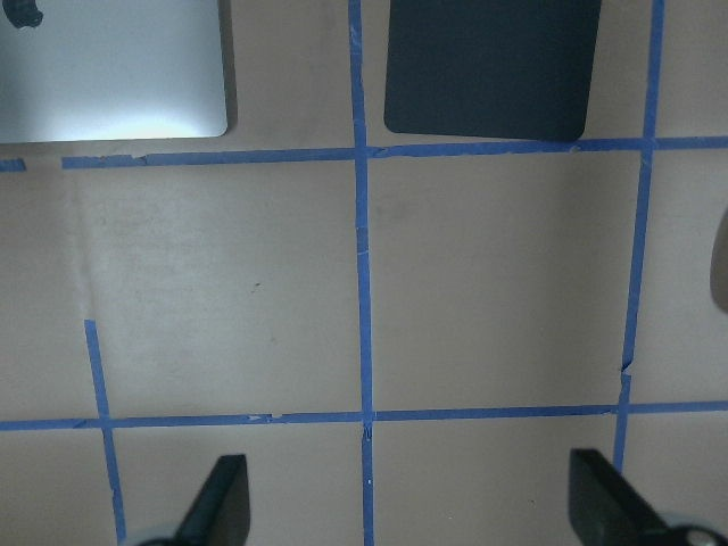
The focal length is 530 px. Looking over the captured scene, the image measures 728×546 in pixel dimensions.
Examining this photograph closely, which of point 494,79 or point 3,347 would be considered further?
point 3,347

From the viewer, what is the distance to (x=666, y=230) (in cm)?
45.5

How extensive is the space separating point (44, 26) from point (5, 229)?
0.17 metres

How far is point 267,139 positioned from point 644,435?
439mm

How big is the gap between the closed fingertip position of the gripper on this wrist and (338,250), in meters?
0.31

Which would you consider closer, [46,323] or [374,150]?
[374,150]

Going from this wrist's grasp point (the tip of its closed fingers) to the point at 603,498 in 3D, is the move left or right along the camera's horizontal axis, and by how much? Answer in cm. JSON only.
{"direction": "right", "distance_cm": 4.4}

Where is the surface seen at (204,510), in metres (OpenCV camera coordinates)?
(-0.036, 0.052, 0.116)

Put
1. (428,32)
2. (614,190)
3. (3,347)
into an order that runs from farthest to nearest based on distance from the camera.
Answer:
(3,347) > (614,190) > (428,32)

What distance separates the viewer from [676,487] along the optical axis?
51.4 centimetres

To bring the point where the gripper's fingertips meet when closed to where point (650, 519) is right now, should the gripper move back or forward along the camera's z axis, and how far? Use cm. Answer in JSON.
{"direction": "back", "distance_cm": 4.9}

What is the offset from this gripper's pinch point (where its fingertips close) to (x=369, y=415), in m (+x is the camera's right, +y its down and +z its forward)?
(-0.009, 0.076, 0.336)

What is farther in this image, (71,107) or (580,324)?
(580,324)

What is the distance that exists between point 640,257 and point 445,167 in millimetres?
189

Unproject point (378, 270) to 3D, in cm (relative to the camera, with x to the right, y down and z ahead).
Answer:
(1.0, -0.3, 46.4)

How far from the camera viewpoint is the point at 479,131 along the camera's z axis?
17.18 inches

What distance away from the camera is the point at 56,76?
0.42 metres

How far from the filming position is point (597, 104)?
432 mm

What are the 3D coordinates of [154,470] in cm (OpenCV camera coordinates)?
(-20.5, 19.1, 51.0)

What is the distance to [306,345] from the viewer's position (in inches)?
18.92

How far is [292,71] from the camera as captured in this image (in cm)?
42.7

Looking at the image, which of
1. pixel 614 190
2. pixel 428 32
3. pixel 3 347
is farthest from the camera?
pixel 3 347

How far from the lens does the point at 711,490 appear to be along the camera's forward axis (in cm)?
51.5

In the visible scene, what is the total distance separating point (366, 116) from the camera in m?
0.43

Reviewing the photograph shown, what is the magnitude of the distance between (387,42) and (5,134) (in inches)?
12.64

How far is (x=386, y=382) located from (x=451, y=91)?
0.26 metres

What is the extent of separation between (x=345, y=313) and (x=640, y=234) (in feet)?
0.87
